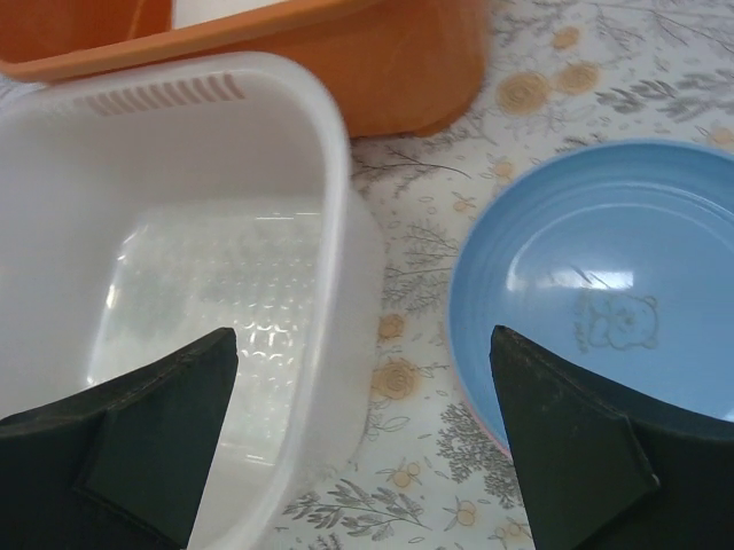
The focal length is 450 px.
Prompt: Tell me by how much the point at (585, 73) is farther from the camera than the point at (455, 28). No need to be exact.
Response: 6 cm.

Prompt: From where the camera is, is the point at (96, 354) the more distant one compared to the point at (59, 488)? Write 1 for yes and 0 for no.
Response: 1

Prompt: Check whether the distance from the camera to the point at (513, 285) is below 20 cm. Write 1 for yes and 0 for no.
Response: 0

Prompt: depth check: the point at (12, 276) vs the point at (650, 405), which is farther
Response: The point at (12, 276).

Prompt: If you stretched a string from the point at (650, 405) straight to the point at (12, 276), how long would it be? No need to be exact.
Response: 46 cm.

Prompt: Please determine how far apart the point at (513, 285) and the point at (59, 488) are. No need to be exact.
Response: 26 cm.

Prompt: So how far is the point at (455, 28) from the point at (585, 73)? No need to be exact.
Response: 13 cm.

